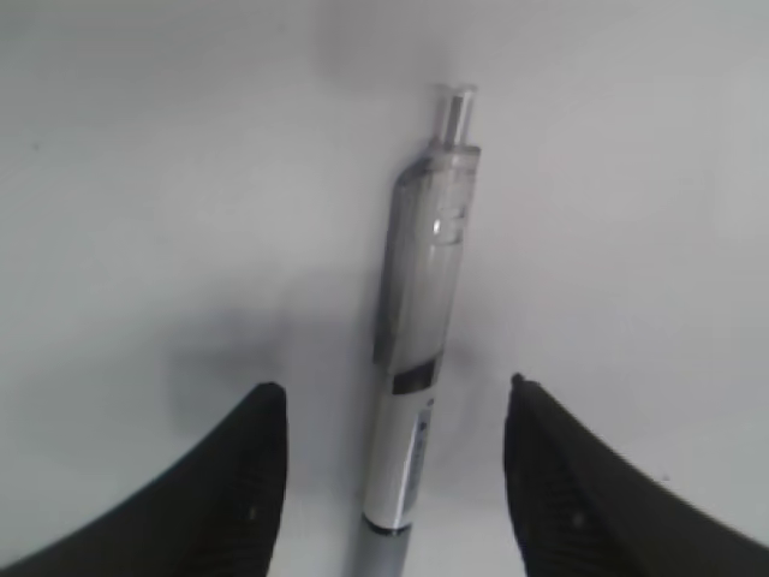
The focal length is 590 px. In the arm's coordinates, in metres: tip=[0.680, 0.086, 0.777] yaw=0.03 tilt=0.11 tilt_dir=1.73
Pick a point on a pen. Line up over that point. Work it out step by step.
Pen: pixel (424, 326)
Where the gripper would land: (396, 419)
Error right in the image ≈ 0.006 m
Error up in the image ≈ 0.020 m
Image right, in the arm's axes = (cos(yaw), sin(yaw)) = (cos(0.03), sin(0.03)) = (1.000, 0.030)
Image up, in the arm's axes = (-sin(yaw), cos(yaw)) = (-0.030, 1.000)
Move = error right × image right + error up × image up = 0.006 × (1.000, 0.030) + 0.020 × (-0.030, 1.000) = (0.005, 0.020) m
Target = tip + move = (0.680, 0.086) + (0.005, 0.020) = (0.685, 0.106) m
Distance to move = √(0.005² + 0.020²) = 0.021 m
Lined up before the move (within 0.02 m)? 0.021 ≥ 0.02, so no
